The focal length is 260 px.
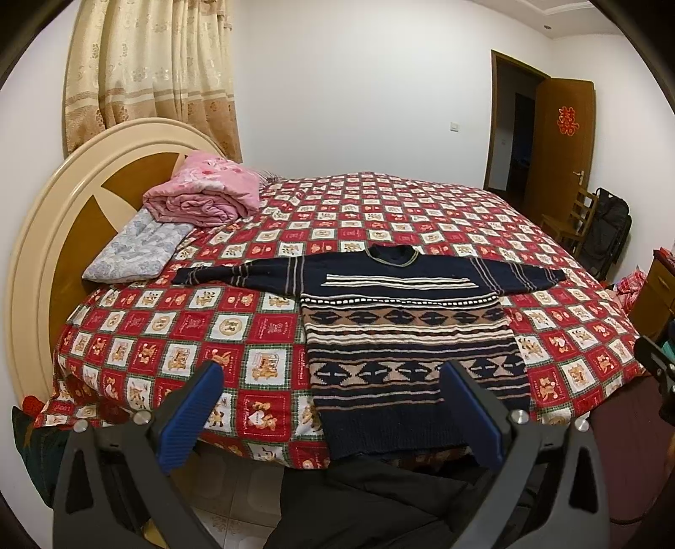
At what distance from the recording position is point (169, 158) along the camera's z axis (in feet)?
3.284

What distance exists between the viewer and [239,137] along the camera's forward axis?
185.2cm

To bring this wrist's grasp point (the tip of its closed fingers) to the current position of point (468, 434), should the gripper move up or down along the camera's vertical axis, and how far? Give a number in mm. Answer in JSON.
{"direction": "down", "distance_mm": 22}

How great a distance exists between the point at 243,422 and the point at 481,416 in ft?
1.320

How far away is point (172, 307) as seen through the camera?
0.565 m

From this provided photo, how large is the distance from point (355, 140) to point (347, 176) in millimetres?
737

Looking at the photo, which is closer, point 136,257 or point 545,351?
point 545,351

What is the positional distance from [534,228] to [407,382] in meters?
1.170

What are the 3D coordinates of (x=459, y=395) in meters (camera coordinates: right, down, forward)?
(0.053, 0.044, 0.089)

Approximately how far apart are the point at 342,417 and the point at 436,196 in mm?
1331

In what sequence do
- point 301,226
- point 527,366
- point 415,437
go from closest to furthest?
point 415,437 < point 527,366 < point 301,226

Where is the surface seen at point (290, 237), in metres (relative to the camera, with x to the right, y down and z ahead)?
(-0.135, -0.170, 0.852)

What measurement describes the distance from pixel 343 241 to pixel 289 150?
1662 mm

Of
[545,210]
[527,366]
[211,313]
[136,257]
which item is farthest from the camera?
[545,210]

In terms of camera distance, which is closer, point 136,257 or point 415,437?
point 415,437

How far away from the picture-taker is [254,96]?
1675 mm

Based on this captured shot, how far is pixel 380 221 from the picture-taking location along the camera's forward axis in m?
0.986

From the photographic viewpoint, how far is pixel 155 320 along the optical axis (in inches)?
20.76

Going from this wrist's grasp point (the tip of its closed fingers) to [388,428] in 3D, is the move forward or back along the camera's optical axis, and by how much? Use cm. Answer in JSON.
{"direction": "forward", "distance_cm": 21.9}

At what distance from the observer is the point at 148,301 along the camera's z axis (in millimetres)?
585

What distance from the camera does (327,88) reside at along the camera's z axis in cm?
174.5

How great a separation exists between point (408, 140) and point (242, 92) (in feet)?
5.153

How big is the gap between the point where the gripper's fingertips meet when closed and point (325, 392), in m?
0.292

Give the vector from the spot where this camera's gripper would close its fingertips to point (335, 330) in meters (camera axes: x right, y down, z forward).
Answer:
(0.011, 0.046, 0.363)

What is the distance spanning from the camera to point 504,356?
1.368ft

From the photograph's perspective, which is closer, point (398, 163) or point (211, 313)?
point (211, 313)

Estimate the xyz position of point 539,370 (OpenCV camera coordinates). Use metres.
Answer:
(0.430, 0.169, 0.380)
